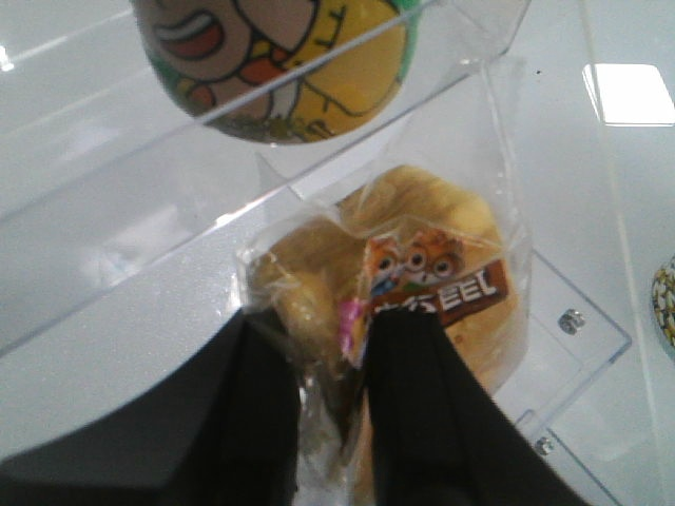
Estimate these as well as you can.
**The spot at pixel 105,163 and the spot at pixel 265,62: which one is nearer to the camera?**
The spot at pixel 265,62.

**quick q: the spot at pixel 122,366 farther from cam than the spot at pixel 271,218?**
Nope.

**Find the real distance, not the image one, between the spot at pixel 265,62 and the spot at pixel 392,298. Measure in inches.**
2.3 inches.

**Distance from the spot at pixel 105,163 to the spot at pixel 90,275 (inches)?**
3.3 inches.

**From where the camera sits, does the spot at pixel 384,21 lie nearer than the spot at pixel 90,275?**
Yep.

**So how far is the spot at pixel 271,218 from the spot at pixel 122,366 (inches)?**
4.9 inches.

